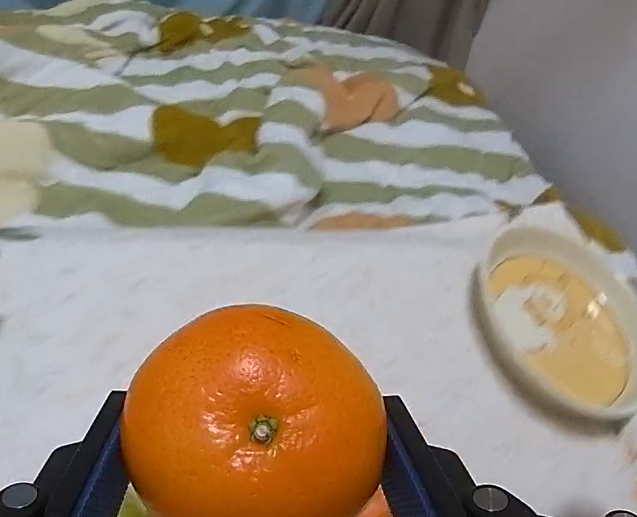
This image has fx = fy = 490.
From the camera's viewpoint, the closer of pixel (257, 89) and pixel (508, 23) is pixel (257, 89).
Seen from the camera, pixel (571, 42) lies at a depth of 988 millimetres.
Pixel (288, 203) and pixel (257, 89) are 354 millimetres apart.
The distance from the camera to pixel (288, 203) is 628 millimetres.
